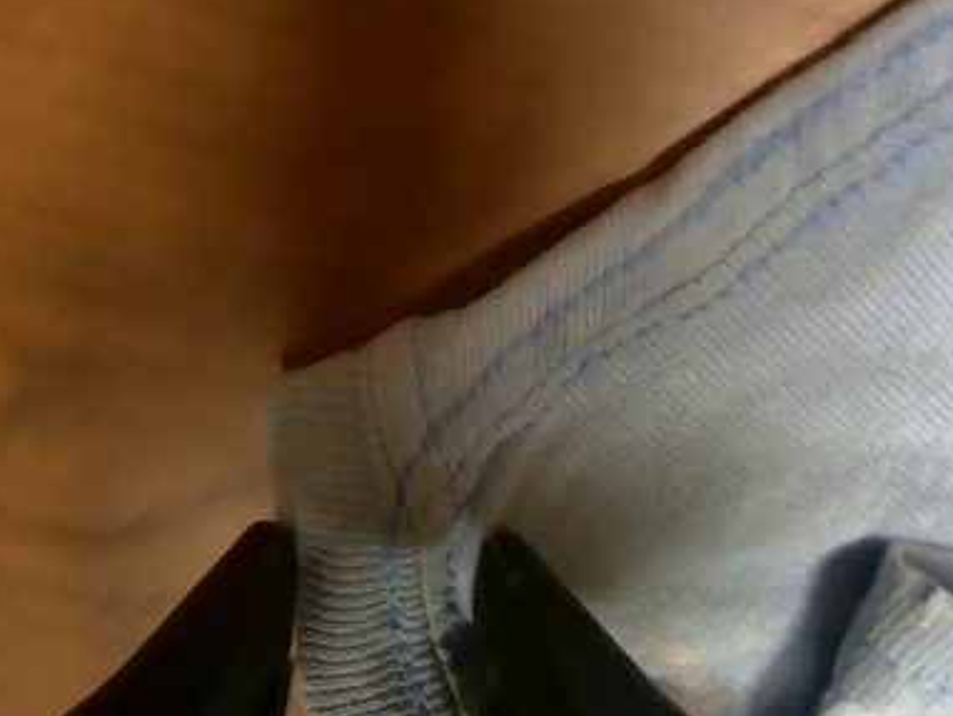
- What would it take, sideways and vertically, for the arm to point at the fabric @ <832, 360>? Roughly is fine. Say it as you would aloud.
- five centimetres right, three centimetres up
